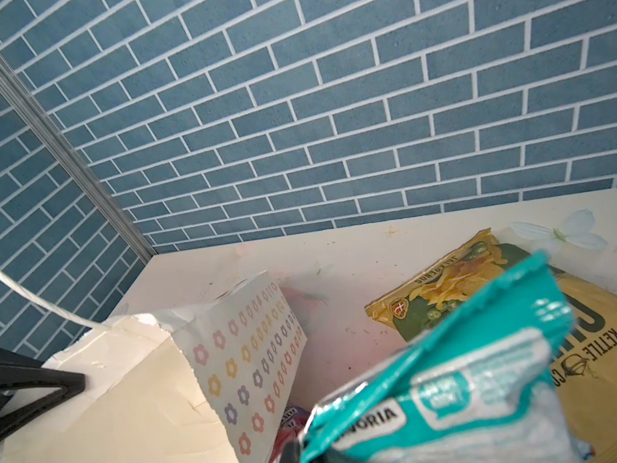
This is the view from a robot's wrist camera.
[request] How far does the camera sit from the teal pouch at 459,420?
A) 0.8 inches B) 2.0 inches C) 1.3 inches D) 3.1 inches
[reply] D)
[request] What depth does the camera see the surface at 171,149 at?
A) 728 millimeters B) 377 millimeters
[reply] A)
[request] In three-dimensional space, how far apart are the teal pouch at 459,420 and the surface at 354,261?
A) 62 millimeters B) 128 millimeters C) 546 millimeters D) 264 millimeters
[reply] C)
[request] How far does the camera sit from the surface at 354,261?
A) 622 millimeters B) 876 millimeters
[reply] A)
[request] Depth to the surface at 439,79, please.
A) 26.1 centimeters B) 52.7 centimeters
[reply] B)
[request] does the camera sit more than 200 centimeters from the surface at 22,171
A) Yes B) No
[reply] B)
